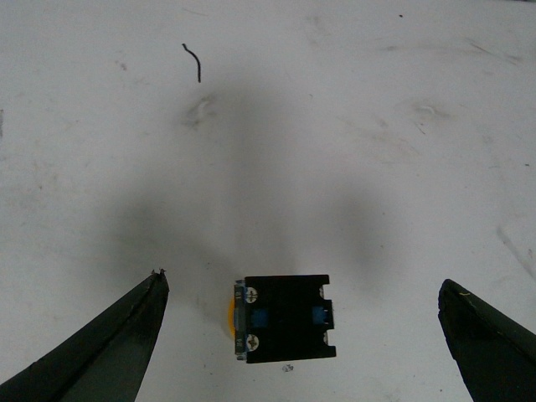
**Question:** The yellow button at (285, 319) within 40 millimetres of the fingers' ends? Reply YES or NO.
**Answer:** YES

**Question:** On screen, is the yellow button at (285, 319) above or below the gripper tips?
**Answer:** below

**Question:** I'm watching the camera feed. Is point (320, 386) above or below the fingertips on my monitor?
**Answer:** below

